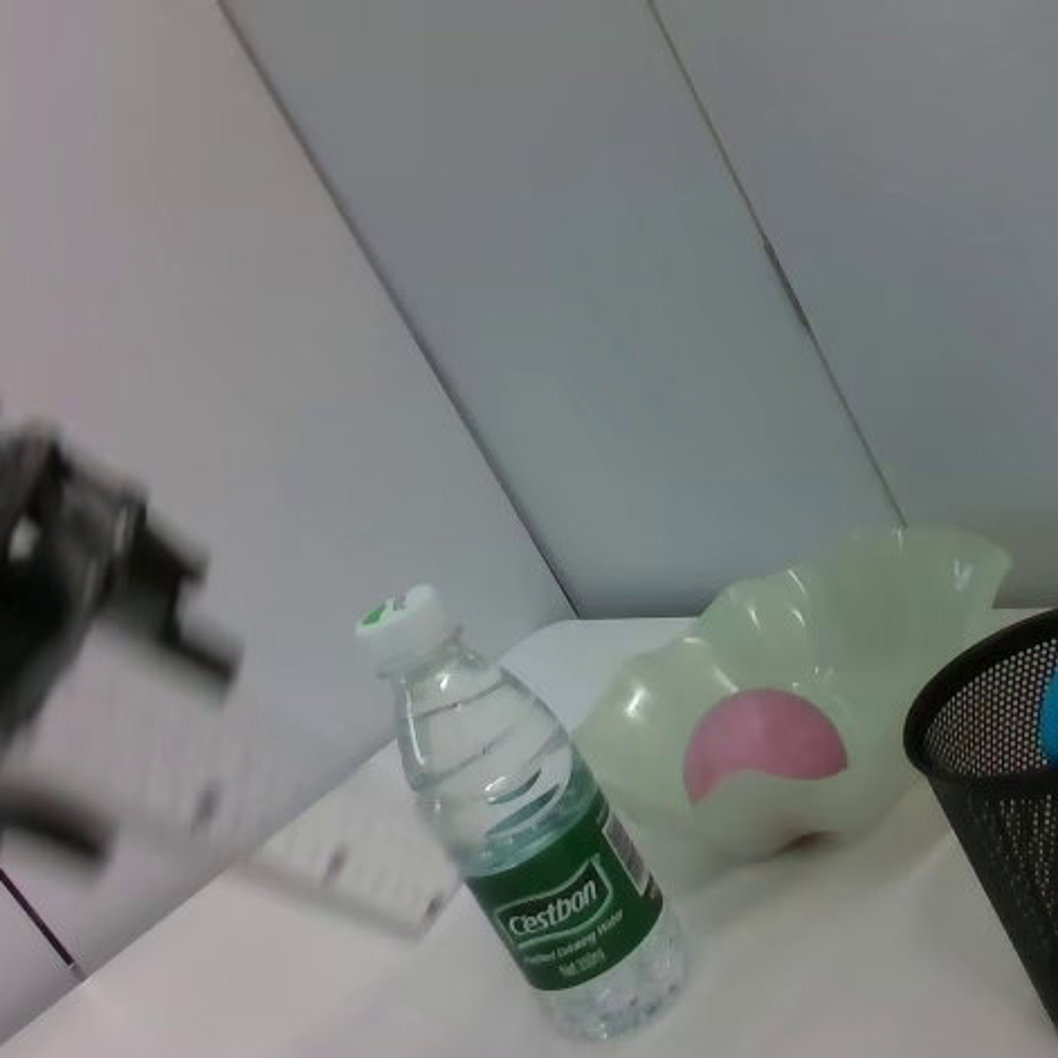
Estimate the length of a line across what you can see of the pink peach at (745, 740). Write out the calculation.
Actual span ≈ 6.1 cm
Opposite edges: (686, 752), (831, 725)
Span in pixels = √((831 − 686)² + (752 − 725)²) = 147 px
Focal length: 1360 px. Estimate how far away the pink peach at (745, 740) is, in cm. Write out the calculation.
Distance from the camera = focal length × actual span / span in pixels = 1360 × 6.1 / 147 = 56.4 cm
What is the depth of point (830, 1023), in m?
0.45
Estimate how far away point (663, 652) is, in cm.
68.7
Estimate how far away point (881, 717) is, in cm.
62.2
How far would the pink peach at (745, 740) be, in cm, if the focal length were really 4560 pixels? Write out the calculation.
Distance from the camera = focal length × actual span / span in pixels = 4560 × 6.1 / 147 = 189.2 cm
